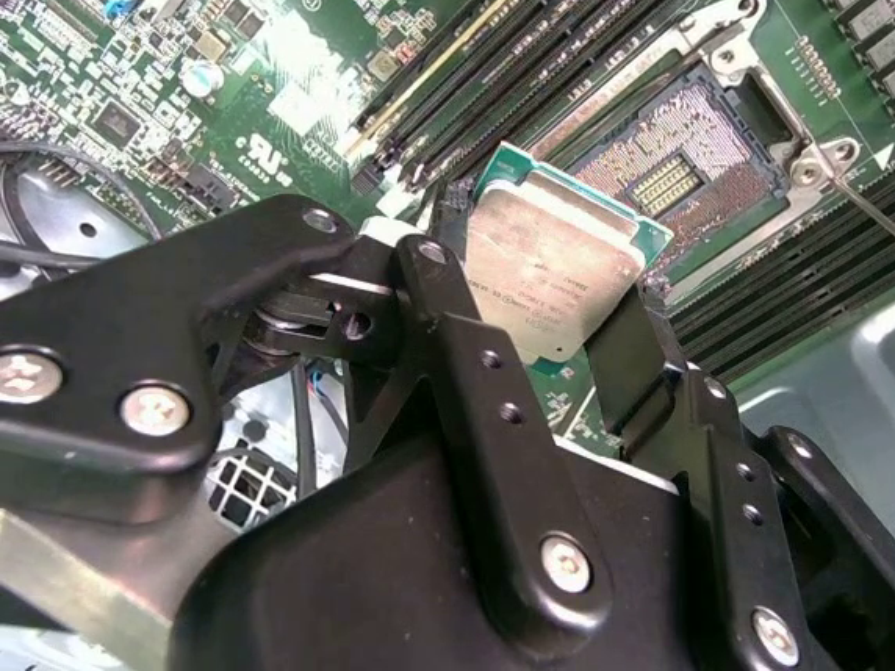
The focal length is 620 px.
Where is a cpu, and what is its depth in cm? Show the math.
Position in the image: (557, 274)
Edge pixels: (468, 224), (615, 305)
Span in the image = √((615 - 468)² + (305 - 224)²) = 168 px
Actual span ≈ 4.0 cm
Depth = focal length · actual span / span in the image = 620 · 4.0 / 168 = 14.8 cm
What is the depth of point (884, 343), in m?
0.215
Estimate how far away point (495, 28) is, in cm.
17.1
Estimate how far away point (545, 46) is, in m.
0.172
